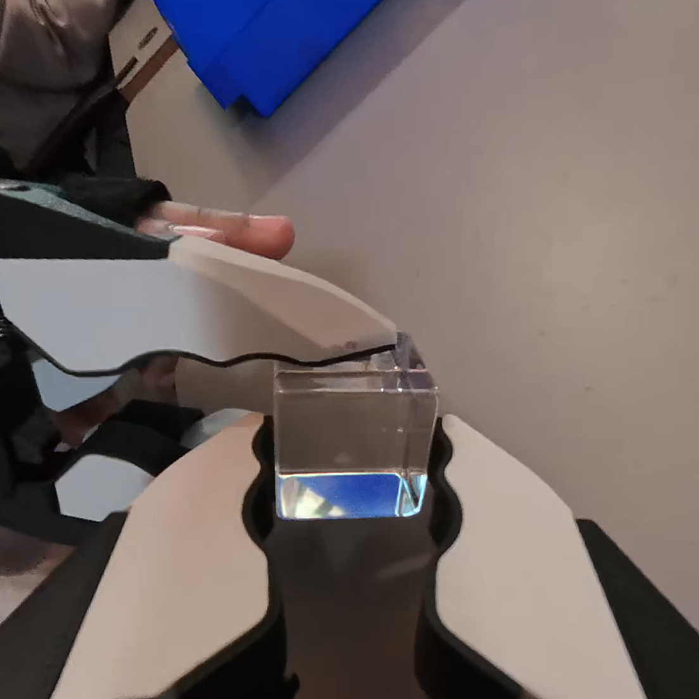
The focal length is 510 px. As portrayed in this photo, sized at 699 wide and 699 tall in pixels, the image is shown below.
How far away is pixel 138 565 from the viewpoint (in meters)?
0.077

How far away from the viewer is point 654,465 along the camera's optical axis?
14.6 centimetres

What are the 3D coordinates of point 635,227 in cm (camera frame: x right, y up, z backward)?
(10.3, 4.0, -19.5)

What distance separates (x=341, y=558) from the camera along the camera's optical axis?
7.28 inches

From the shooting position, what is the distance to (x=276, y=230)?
161 millimetres

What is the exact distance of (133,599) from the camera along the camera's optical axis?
70 millimetres

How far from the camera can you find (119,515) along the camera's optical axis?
8.8cm

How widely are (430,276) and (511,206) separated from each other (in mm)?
44

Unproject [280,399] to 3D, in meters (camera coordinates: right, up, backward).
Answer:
(-0.016, -0.013, -0.115)

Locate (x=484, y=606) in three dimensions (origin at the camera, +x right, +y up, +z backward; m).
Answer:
(0.020, -0.039, -0.070)

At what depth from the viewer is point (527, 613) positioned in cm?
6.9

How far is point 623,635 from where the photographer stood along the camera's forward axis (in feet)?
0.214

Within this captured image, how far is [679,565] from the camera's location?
128 mm
